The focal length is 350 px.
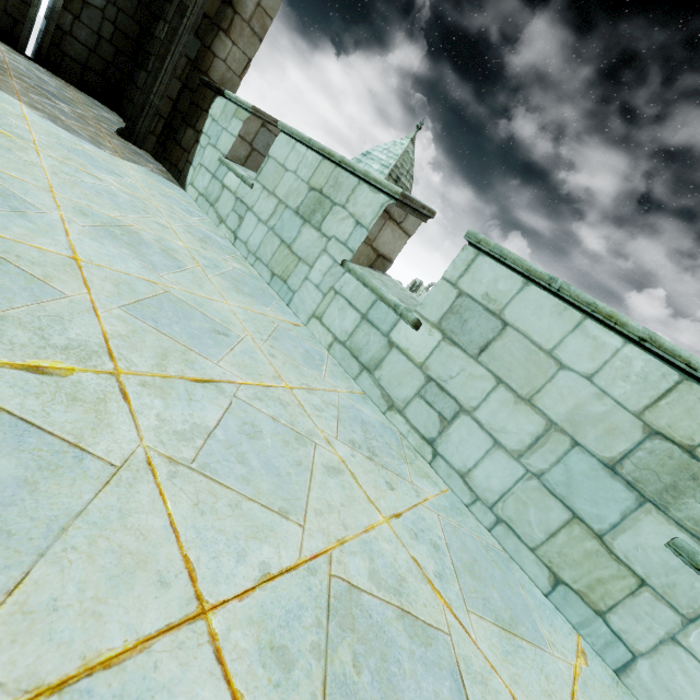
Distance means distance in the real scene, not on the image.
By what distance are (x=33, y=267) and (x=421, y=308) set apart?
2.57 meters

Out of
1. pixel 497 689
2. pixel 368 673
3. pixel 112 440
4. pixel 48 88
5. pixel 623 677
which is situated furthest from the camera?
pixel 48 88

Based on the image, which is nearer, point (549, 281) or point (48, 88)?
point (549, 281)

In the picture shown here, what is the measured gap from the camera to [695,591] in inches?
73.2

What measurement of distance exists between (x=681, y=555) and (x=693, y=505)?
10.7 inches

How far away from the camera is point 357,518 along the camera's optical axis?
1742 millimetres

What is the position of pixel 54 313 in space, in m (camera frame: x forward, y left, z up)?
(1.63, 1.38, 0.17)

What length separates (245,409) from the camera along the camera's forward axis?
192 cm

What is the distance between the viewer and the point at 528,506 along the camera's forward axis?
2.35 m

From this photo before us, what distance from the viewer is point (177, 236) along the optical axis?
3641 millimetres

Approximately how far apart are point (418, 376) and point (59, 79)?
10.1 meters

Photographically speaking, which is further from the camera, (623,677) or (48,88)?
(48,88)

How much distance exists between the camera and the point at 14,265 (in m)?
1.74

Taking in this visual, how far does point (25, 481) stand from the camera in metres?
1.01

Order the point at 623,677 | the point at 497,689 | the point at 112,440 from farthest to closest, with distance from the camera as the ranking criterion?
the point at 623,677
the point at 497,689
the point at 112,440

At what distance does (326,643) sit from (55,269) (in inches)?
87.1

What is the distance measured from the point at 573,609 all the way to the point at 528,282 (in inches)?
83.6

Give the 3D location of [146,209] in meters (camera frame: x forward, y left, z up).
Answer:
(3.74, 2.18, 1.50)

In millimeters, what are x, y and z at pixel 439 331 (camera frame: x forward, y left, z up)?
(2895, -737, 149)

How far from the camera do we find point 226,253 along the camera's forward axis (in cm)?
427

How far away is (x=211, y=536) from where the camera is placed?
121cm

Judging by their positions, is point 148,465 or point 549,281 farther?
point 549,281

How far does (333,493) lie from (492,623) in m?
1.00
